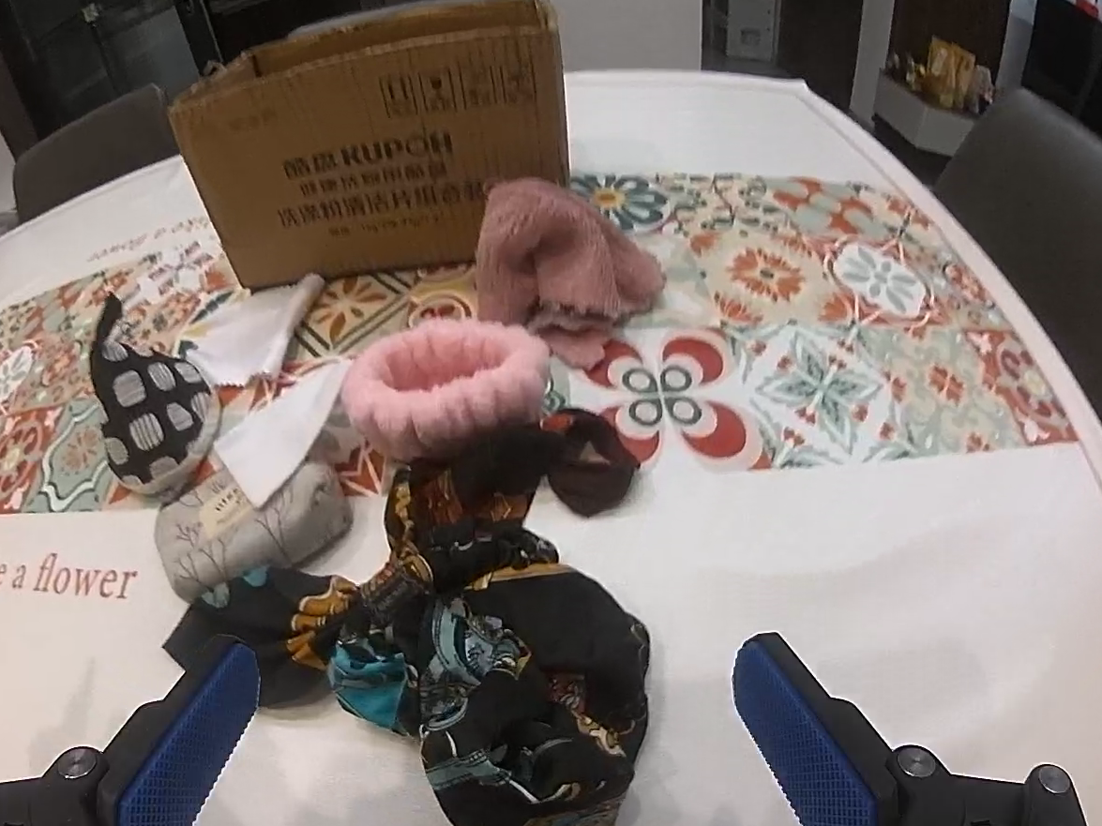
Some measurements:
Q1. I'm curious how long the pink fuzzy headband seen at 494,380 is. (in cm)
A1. ~8.7 centimetres

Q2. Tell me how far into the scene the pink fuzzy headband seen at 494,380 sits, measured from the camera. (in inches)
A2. ~9.1 inches

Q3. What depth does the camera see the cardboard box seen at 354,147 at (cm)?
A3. ~28.5 centimetres

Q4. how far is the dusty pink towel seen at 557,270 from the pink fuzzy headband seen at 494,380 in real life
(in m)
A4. ~0.102 metres

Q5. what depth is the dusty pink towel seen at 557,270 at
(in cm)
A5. ~29.7 centimetres

